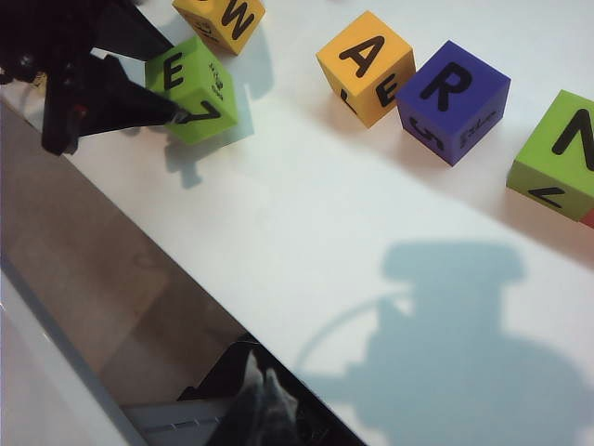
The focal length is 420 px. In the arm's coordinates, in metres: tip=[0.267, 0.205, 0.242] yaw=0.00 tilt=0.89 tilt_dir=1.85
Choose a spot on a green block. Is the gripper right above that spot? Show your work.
Green block: at (187, 74)
Going straight down, the gripper lands at: (393, 365)
Offset right in the picture ≈ -0.130 m
Offset up in the picture ≈ 0.200 m
Picture right, in the arm's axes = (cos(yaw), sin(yaw)) = (cos(0.00), sin(0.00)) = (1.000, 0.000)
Picture up, in the arm's axes = (-sin(yaw), cos(yaw)) = (0.000, 1.000)
Move = offset right * picture right + offset up * picture up = -0.130 * (1.000, 0.000) + 0.200 * (0.000, 1.000) = (-0.130, 0.200) m
New position = tip + move = (0.267, 0.205) + (-0.130, 0.200) = (0.137, 0.405) m
Length of the move = sqrt((-0.130)^2 + 0.200^2) = 0.239 m
Lined up (within 0.02 m)? 0.239 >= 0.02, so no
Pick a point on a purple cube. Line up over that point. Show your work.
Purple cube: at (452, 101)
Going straight down, the gripper lands at: (393, 365)
Offset right in the picture ≈ 0.052 m
Offset up in the picture ≈ 0.162 m
Picture right, in the arm's axes = (cos(yaw), sin(yaw)) = (cos(0.00), sin(0.00)) = (1.000, 0.000)
Picture up, in the arm's axes = (-sin(yaw), cos(yaw)) = (0.000, 1.000)
Move = offset right * picture right + offset up * picture up = 0.052 * (1.000, 0.000) + 0.162 * (0.000, 1.000) = (0.052, 0.162) m
New position = tip + move = (0.267, 0.205) + (0.052, 0.162) = (0.319, 0.367) m
Length of the move = sqrt(0.052^2 + 0.162^2) = 0.170 m
Lined up before the move (within 0.02 m)? 0.170 >= 0.02, so no
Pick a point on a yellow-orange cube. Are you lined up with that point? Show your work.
Yellow-orange cube: at (368, 60)
Going straight down, the gripper lands at: (393, 365)
Offset right in the picture ≈ -0.001 m
Offset up in the picture ≈ 0.204 m
Picture right, in the arm's axes = (cos(yaw), sin(yaw)) = (cos(0.00), sin(0.00)) = (1.000, 0.000)
Picture up, in the arm's axes = (-sin(yaw), cos(yaw)) = (0.000, 1.000)
Move = offset right * picture right + offset up * picture up = -0.001 * (1.000, 0.000) + 0.204 * (0.000, 1.000) = (-0.001, 0.204) m
New position = tip + move = (0.267, 0.205) + (-0.001, 0.204) = (0.266, 0.409) m
Length of the move = sqrt((-0.001)^2 + 0.204^2) = 0.204 m
Lined up (within 0.02 m)? 0.204 >= 0.02, so no
